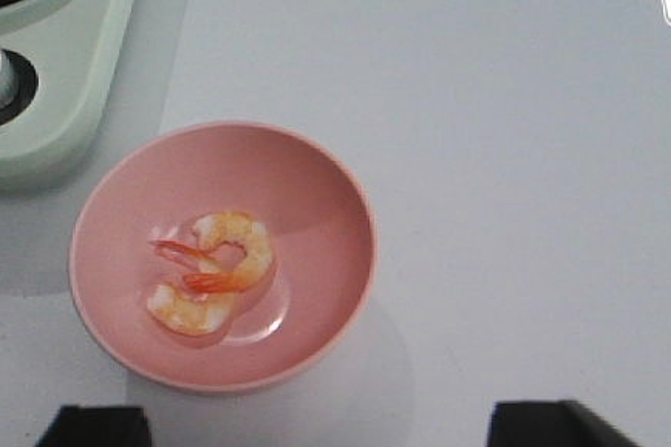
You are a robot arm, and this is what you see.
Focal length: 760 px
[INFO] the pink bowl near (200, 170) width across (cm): 13
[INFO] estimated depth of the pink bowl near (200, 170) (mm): 371
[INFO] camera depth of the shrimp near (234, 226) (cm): 38
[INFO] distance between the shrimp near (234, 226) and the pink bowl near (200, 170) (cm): 3
